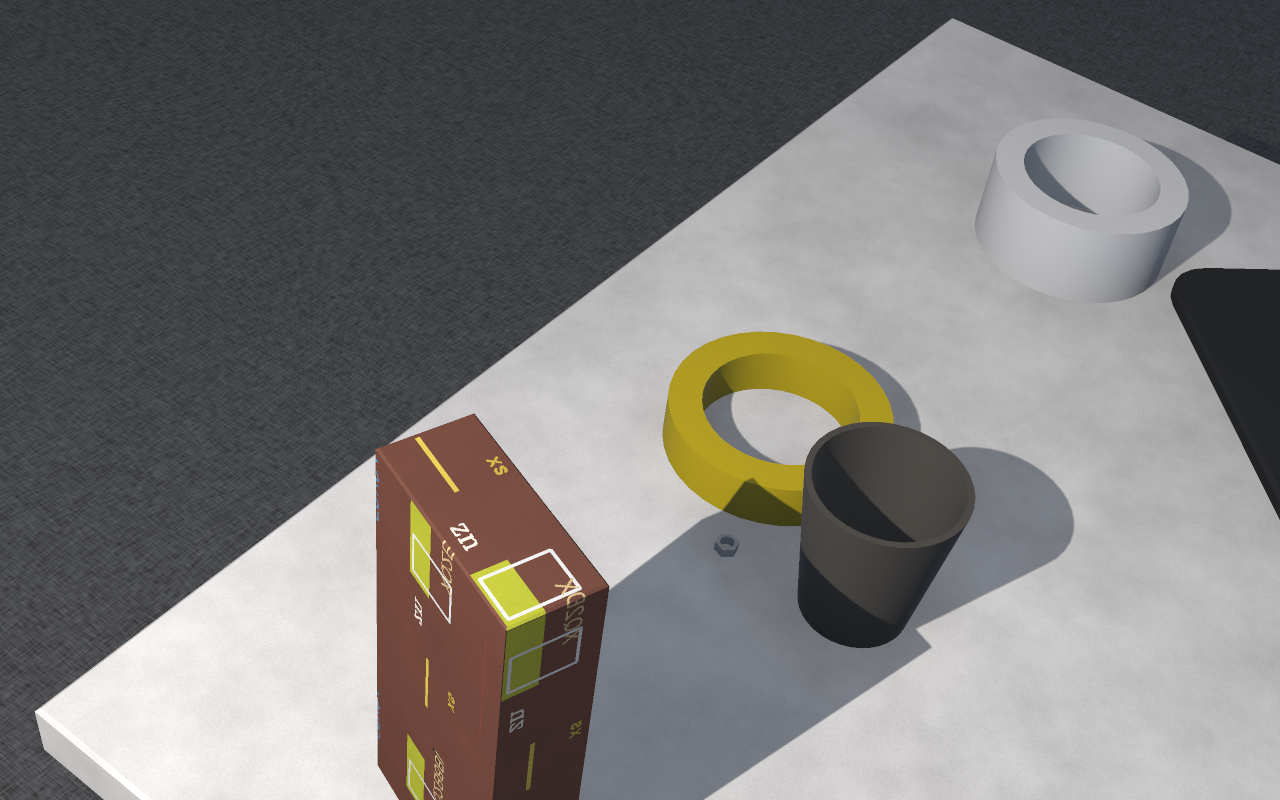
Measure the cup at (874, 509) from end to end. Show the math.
True span ≈ 9.6 cm
Edges: (807, 622), (921, 432)
Apparent span = √((921 - 807)² + (622 - 432)²) = 222 px
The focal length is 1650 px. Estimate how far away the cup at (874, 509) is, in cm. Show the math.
Depth = focal length · true span / apparent span = 1650 · 9.6 / 222 = 71.4 cm
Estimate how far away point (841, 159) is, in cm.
98.1
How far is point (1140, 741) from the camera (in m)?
0.69
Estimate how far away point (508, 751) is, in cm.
52.3
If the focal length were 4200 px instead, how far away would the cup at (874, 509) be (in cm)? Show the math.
Depth = focal length · true span / apparent span = 4200 · 9.6 / 222 = 181.6 cm
